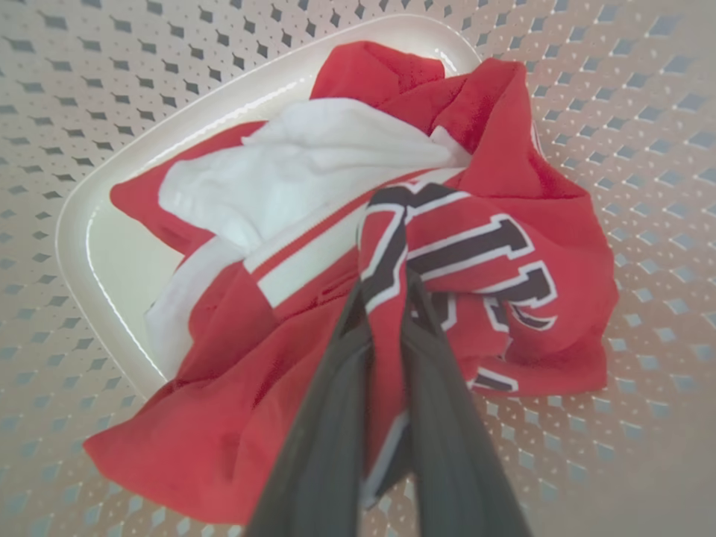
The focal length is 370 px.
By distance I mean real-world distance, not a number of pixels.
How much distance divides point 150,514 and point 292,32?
0.23 meters

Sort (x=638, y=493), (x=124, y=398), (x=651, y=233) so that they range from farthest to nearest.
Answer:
(x=124, y=398), (x=651, y=233), (x=638, y=493)

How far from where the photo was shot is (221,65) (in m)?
0.18

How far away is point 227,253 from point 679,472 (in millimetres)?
189

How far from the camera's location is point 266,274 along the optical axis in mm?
149

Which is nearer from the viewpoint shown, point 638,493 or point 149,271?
point 638,493

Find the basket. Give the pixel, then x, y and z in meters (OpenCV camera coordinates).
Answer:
(667, 150), at (0.117, -0.045, 0.125)

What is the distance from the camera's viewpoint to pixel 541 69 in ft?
0.54

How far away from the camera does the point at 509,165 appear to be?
0.15m

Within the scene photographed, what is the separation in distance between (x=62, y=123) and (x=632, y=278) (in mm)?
263

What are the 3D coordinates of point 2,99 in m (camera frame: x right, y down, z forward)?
(-0.124, -0.059, 0.133)

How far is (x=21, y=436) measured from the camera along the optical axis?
155 millimetres

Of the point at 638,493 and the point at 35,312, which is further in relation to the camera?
the point at 35,312

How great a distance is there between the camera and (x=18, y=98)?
0.14 meters

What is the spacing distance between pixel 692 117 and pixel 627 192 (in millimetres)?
46

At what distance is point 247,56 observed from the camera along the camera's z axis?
18.1 centimetres

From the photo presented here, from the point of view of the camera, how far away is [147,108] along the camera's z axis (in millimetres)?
184

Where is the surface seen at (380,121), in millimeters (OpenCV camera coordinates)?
(11, -69, 170)

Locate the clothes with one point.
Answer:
[503,224]
